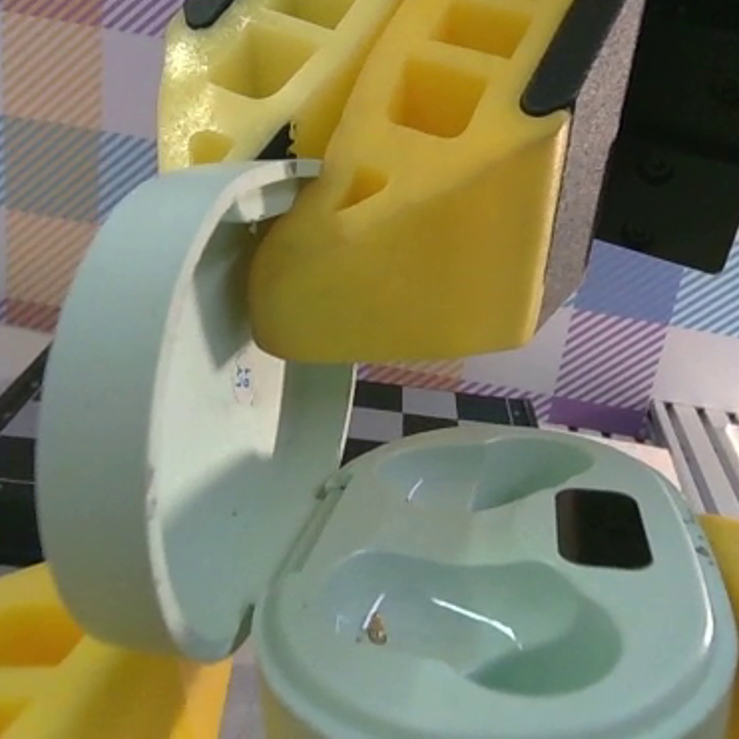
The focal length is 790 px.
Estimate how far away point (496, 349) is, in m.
0.096
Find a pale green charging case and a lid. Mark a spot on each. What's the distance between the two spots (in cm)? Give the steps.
Pale green charging case: pixel (496, 580), depth ≈ 7.9 cm
Lid: pixel (138, 421), depth ≈ 5.6 cm
Difference in the image plane ≈ 3.4 cm
Depth difference = 7.9 − 5.6 = 2.3 cm
Total distance = √(difference in the image plane² + depth difference²) = √(3.4² + 2.3²) = 4.1 cm
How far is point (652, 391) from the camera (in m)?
0.727
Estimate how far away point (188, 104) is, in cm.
8.9
